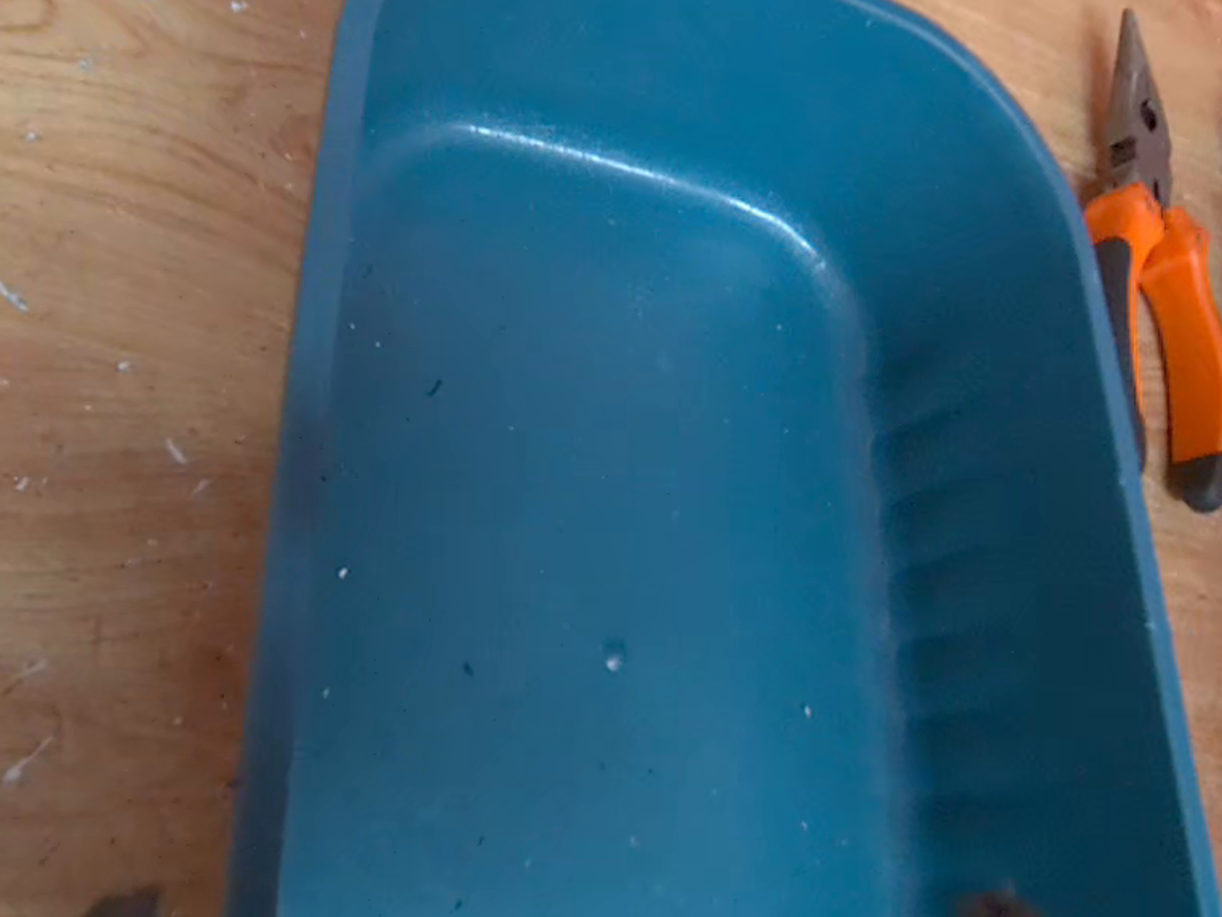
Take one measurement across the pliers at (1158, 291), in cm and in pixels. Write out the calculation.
Physical span ≈ 13.8 cm
Edge pixels: (1112, 73), (1206, 512)
Span in the image = √((1206 − 1112)² + (512 − 73)²) = 449 px
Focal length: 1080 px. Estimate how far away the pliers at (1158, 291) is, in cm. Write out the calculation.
Depth = focal length × physical span / span in the image = 1080 × 13.8 / 449 = 33.2 cm
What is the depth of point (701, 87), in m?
0.245
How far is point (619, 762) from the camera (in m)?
0.211
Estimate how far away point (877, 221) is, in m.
0.264
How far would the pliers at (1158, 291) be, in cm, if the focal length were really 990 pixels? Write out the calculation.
Depth = focal length × physical span / span in the image = 990 × 13.8 / 449 = 30.4 cm
